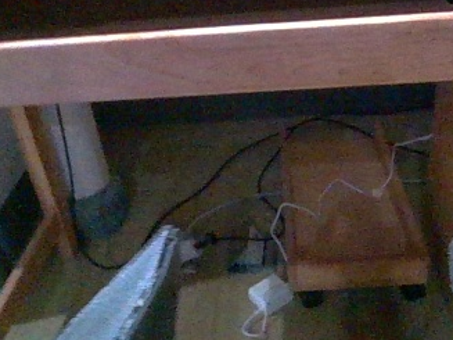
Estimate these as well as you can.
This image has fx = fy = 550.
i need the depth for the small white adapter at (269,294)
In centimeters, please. 101.5 centimetres or so.
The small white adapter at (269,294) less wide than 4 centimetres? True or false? False
